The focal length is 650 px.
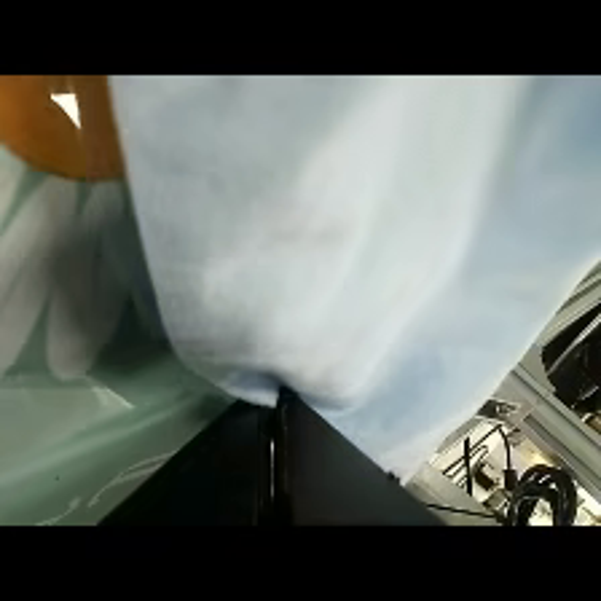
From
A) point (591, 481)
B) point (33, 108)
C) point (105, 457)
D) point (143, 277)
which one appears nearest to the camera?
point (33, 108)

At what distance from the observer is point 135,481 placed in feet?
0.549

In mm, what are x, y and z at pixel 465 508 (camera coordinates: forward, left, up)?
(406, -117, -125)

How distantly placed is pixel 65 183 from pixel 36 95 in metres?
0.014

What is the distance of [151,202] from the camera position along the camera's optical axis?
4.24 inches

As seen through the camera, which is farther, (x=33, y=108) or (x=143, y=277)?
(x=143, y=277)

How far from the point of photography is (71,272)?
0.103 m

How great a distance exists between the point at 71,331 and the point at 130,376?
2.3 cm

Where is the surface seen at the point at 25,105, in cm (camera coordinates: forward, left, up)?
(8.0, 3.1, 2.5)

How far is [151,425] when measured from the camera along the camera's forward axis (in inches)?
6.02

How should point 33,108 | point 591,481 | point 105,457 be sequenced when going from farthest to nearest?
point 591,481 > point 105,457 > point 33,108

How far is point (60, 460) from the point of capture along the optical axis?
0.137 metres

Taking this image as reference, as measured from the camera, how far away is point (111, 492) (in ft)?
0.534

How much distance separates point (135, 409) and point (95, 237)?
0.054 m

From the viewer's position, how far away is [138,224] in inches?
4.12

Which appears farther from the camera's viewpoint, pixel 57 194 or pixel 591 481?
pixel 591 481

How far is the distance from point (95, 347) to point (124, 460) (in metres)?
0.047

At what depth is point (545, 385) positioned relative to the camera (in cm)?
36.0

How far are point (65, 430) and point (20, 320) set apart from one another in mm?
36

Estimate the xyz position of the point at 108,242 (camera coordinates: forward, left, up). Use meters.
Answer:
(0.104, 0.028, 0.011)

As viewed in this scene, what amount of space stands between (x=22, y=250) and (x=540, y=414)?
315mm

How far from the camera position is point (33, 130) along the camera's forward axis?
0.083 m

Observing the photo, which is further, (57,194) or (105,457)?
(105,457)
